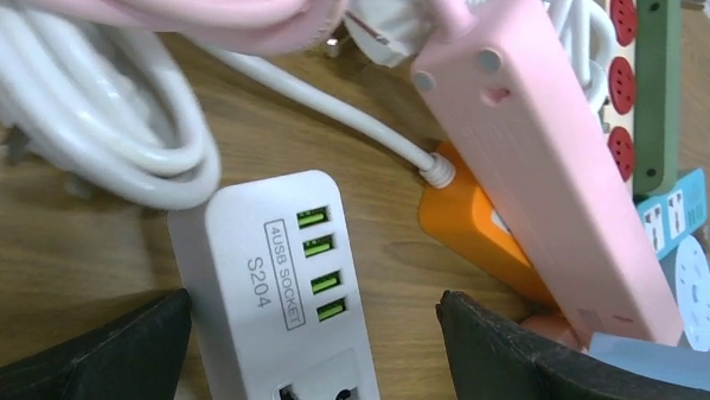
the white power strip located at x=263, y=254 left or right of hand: Left.
